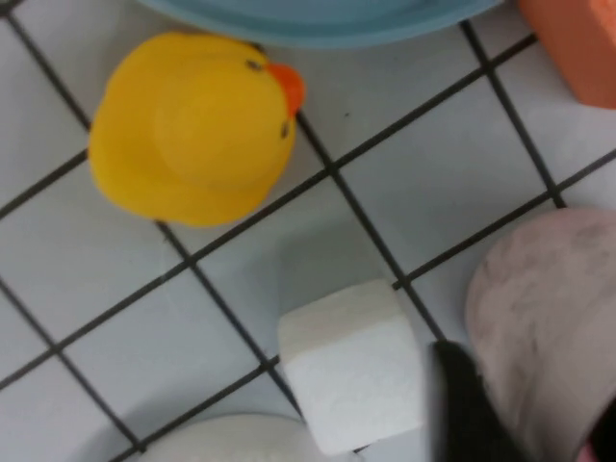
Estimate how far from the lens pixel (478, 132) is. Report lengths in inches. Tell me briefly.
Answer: Its depth is about 6.5 inches.
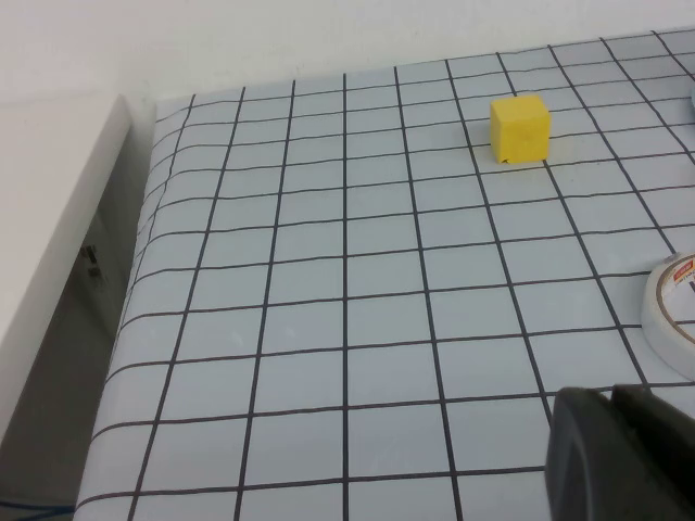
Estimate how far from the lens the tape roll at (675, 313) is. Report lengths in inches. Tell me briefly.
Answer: Its depth is about 13.9 inches.
